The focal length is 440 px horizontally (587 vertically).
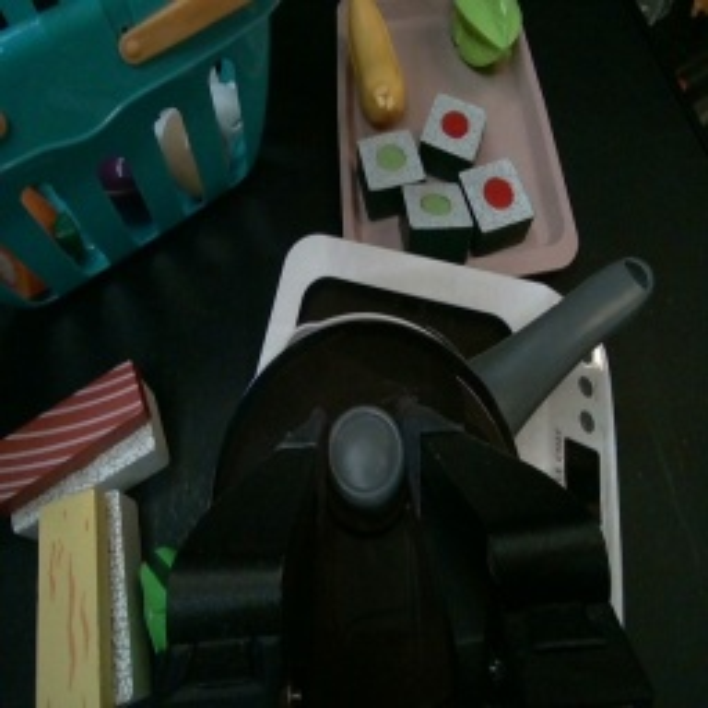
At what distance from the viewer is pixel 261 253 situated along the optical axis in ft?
0.91

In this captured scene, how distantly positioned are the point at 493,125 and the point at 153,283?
248mm

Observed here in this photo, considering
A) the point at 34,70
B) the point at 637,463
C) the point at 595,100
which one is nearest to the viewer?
the point at 34,70

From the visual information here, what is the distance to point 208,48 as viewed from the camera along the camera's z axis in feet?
0.64

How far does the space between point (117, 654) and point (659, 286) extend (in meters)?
0.33

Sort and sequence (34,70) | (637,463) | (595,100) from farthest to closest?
(595,100), (637,463), (34,70)

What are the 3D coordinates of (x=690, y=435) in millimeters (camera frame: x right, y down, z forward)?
(183, 32, 235)

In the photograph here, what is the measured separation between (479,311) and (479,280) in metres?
0.01

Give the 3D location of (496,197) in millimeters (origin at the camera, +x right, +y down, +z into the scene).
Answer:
(86, -73, 264)

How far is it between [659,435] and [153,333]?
0.29 metres

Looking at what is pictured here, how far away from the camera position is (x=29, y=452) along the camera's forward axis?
207 mm

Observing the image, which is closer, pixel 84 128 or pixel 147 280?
pixel 84 128

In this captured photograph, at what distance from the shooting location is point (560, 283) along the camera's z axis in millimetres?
268

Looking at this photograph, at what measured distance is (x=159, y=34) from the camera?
174 millimetres

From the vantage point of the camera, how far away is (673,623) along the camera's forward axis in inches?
8.04

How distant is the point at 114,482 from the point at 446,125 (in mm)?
255

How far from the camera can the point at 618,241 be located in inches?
10.97

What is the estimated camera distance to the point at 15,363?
0.828 feet

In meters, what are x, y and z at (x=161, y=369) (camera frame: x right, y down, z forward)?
(-0.112, 0.005, 0.250)

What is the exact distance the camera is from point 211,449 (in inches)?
9.18

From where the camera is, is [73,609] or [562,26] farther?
[562,26]

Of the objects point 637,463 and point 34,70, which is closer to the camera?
point 34,70

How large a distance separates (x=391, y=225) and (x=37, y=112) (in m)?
0.19
